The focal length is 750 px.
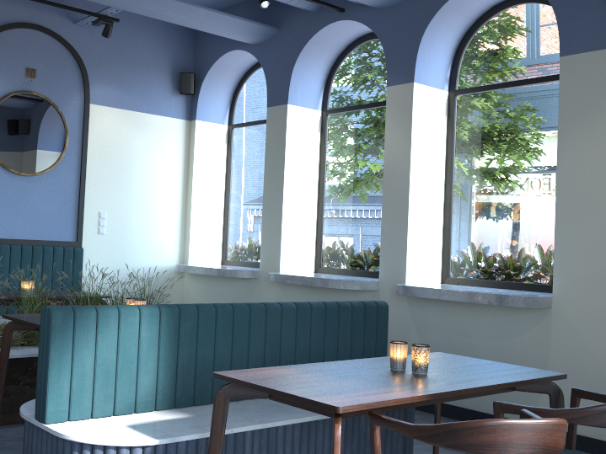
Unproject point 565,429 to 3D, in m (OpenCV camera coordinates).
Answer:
(0.79, 0.61, 2.31)

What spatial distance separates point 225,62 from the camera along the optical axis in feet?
27.8

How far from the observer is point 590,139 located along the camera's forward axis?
5.14m

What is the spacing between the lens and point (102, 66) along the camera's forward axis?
794 cm

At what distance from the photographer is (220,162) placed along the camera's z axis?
8.89 metres

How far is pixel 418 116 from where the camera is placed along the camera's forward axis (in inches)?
249

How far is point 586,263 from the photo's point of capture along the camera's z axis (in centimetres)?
512

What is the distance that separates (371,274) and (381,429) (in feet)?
10.6

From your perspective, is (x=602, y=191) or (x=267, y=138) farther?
(x=267, y=138)

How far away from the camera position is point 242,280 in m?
7.84

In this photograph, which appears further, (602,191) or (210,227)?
(210,227)

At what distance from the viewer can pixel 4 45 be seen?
7.21 meters

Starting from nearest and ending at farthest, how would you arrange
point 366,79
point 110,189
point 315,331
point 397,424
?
point 397,424 < point 315,331 < point 366,79 < point 110,189

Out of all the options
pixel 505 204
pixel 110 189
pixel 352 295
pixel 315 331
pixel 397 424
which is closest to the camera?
pixel 397 424

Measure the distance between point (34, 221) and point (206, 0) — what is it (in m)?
3.01

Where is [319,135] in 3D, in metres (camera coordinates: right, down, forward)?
(0.17, -0.95, 7.76)

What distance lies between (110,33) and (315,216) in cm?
277

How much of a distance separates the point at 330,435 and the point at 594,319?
225 cm

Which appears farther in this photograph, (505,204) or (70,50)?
(70,50)

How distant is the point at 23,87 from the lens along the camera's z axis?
7.34 metres

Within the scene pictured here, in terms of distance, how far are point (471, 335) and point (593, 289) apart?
102cm

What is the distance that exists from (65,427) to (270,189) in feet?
15.3

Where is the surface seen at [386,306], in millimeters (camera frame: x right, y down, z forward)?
(511, 486, 4635)
